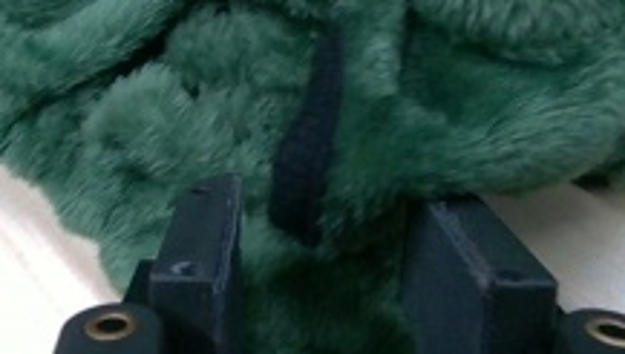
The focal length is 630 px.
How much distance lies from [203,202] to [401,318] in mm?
37

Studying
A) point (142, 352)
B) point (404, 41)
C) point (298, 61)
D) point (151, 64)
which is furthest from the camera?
point (151, 64)

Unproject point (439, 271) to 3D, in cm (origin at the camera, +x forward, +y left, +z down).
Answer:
(8.4, -1.6, 1.2)

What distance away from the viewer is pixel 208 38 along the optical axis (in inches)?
5.52

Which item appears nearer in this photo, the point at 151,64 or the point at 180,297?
the point at 180,297

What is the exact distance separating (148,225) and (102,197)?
0.045ft

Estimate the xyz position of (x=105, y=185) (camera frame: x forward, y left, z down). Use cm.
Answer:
(12.3, 4.2, 0.2)

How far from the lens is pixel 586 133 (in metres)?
0.091

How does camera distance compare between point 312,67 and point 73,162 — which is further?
point 73,162

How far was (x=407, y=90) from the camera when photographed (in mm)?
99

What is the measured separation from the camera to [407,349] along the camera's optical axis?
3.88 inches

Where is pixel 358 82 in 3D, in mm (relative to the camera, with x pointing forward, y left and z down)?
(99, -7, -15)

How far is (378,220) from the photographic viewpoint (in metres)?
0.097

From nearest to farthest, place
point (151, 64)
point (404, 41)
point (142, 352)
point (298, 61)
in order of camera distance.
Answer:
1. point (142, 352)
2. point (404, 41)
3. point (298, 61)
4. point (151, 64)

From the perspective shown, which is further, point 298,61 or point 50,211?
point 50,211

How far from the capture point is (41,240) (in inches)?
5.81

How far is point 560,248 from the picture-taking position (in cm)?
13.7

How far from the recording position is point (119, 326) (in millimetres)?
67

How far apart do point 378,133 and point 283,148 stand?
1.5 cm

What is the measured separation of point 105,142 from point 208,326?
0.072 meters

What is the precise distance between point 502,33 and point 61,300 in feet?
0.353

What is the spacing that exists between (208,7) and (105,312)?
94mm

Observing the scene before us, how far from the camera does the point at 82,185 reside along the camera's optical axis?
4.95 inches
